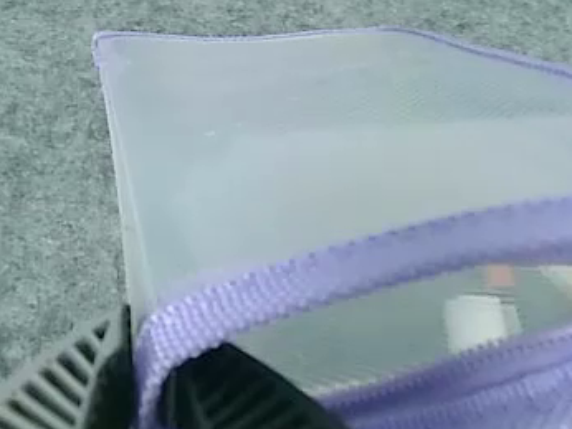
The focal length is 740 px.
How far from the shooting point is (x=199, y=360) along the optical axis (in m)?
0.116

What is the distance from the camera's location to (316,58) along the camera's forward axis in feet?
0.967

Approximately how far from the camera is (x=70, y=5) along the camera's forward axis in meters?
0.299

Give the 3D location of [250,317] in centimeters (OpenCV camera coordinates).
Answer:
(-0.5, 1.5, 10.9)

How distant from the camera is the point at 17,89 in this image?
0.280 meters

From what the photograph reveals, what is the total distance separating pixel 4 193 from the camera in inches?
10.34

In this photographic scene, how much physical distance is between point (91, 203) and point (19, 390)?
0.573 feet

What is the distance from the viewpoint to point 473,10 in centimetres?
33.7

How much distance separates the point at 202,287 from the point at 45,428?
0.031 metres

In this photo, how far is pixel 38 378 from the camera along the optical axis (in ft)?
0.337

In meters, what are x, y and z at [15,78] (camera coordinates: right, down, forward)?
(-0.105, -0.053, 0.281)

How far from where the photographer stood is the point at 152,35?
30.1cm

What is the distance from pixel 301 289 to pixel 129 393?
0.110ft

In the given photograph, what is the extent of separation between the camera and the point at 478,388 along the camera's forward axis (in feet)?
0.441

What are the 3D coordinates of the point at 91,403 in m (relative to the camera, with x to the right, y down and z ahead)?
(-0.026, 0.026, 0.099)

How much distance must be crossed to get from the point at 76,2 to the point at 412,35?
0.142m

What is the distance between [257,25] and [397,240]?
0.220 metres

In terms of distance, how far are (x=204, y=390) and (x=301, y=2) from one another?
0.244 metres
